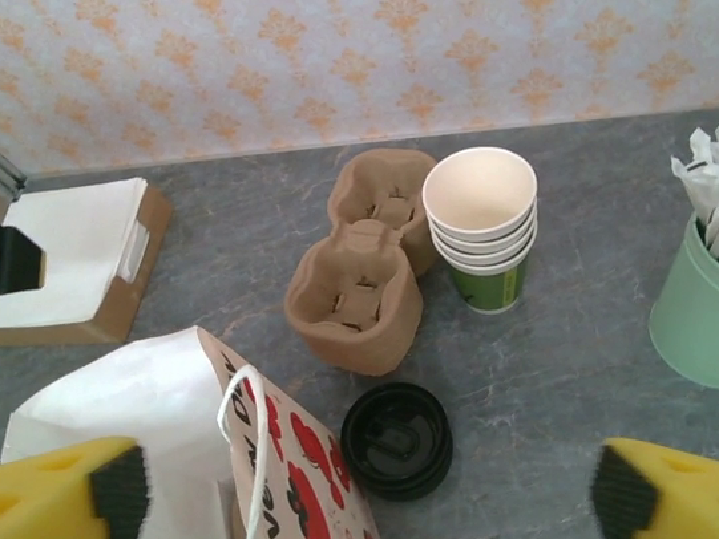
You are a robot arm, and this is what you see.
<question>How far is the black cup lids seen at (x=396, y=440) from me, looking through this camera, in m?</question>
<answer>about 0.443 meters</answer>
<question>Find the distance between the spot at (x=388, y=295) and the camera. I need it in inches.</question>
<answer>about 17.1 inches</answer>
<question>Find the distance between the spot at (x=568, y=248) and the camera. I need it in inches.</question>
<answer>about 21.1 inches</answer>
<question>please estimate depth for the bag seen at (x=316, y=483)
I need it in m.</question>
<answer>about 0.328 meters</answer>
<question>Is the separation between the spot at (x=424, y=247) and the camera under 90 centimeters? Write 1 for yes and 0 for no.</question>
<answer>1</answer>
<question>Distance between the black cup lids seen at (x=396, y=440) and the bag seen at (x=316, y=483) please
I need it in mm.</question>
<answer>about 129 millimeters</answer>
